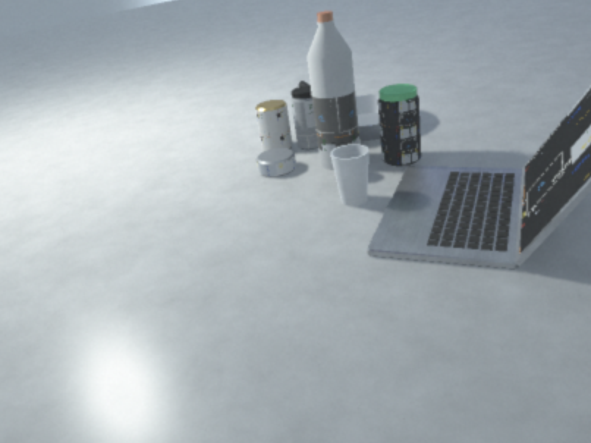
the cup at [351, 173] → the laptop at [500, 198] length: 9.8in
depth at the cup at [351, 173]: 38.2in
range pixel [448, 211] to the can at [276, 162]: 15.3in
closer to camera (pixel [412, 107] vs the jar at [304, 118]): Pixel [412, 107]
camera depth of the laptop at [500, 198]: 36.9in
